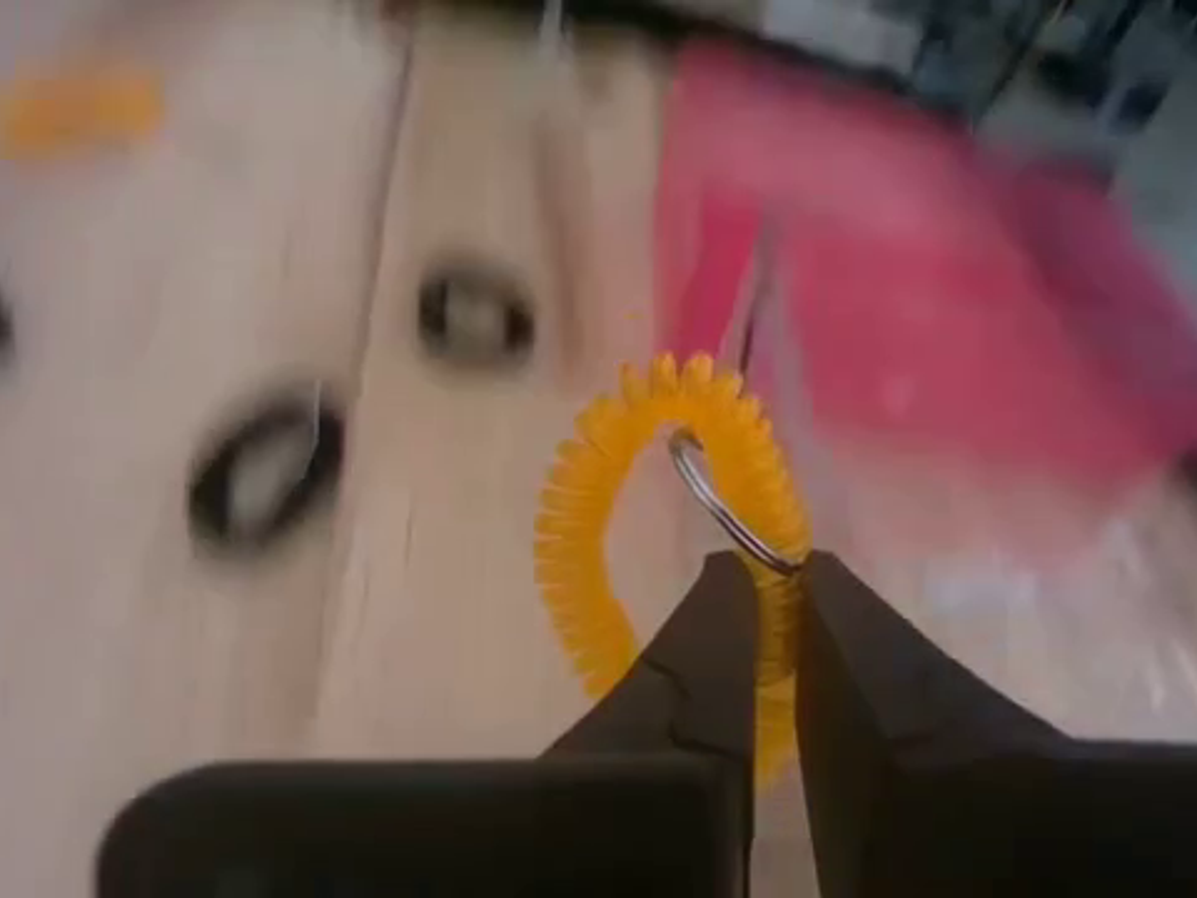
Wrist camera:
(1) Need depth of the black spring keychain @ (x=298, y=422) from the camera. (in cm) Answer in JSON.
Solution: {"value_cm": 25.7}
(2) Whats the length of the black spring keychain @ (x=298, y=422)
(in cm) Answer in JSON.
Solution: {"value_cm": 5.7}
